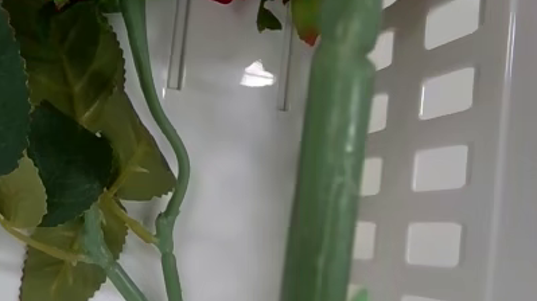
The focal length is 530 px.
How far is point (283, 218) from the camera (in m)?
0.217
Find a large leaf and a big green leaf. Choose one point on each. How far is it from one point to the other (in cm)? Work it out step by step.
Large leaf: at (73, 168), depth ~ 14.9 cm
Big green leaf: at (140, 168), depth ~ 16.0 cm
Offset in the image plane ~ 1.8 cm
Depth offset = 16.0 - 14.9 = 1.1 cm
Distance = sqrt(offset in the image plane**2 + depth offset**2) = sqrt(1.8**2 + 1.1**2) = 2.1 cm
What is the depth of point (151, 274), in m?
0.198
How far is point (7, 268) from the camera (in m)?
0.186
